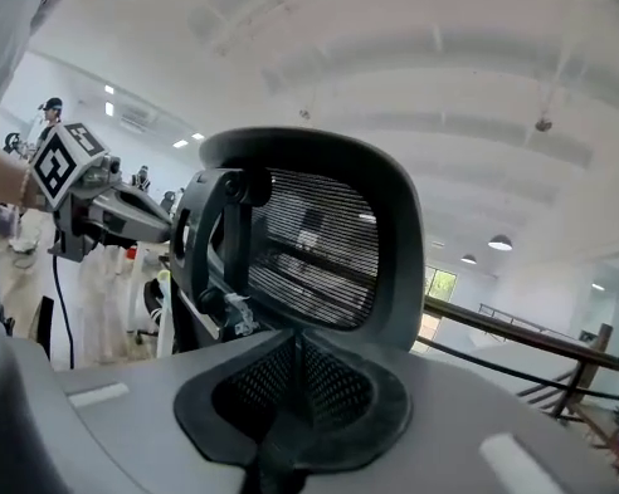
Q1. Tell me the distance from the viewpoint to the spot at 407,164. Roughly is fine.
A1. 3.5 metres

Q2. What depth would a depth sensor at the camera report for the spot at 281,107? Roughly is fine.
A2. 3.0 metres

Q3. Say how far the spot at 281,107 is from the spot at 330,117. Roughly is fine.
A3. 0.9 metres

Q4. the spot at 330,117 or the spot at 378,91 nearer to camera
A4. the spot at 378,91

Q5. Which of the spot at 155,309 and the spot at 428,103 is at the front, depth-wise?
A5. the spot at 155,309

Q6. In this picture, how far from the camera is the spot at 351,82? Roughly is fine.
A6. 2.3 metres

